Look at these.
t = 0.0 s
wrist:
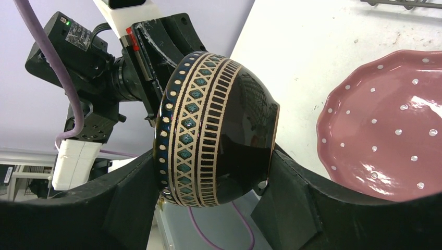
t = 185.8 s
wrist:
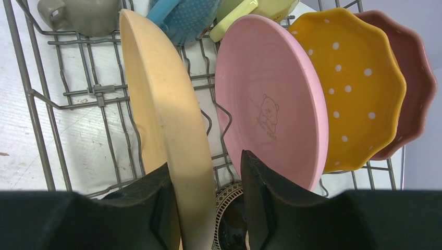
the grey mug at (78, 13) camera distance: 22.5 cm
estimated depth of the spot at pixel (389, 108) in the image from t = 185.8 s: 21.1 cm
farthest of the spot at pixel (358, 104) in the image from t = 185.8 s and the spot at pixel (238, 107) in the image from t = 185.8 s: The spot at pixel (238, 107) in the image from t = 185.8 s
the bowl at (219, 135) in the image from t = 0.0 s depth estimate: 12.0 cm
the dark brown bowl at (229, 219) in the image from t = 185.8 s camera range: 27.8 cm
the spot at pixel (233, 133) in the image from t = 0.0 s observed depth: 12.3 cm
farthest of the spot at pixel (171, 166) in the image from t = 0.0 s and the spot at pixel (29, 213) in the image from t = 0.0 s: The spot at pixel (171, 166) in the image from t = 0.0 s
